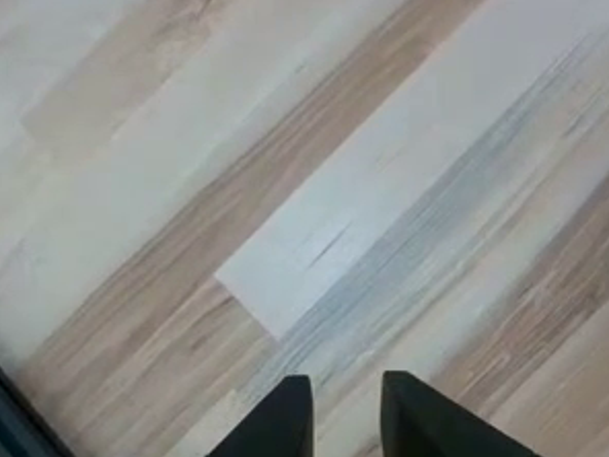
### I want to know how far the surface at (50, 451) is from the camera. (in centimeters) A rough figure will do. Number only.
28

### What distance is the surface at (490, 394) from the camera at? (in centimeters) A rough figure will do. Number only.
28

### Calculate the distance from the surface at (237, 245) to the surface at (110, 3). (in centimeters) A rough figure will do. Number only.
15

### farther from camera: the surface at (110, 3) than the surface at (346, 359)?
yes

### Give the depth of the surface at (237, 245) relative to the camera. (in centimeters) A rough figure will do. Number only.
31

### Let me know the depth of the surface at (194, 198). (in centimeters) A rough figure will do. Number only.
32

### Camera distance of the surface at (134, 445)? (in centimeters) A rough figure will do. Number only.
30

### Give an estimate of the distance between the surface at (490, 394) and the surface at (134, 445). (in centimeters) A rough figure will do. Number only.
16

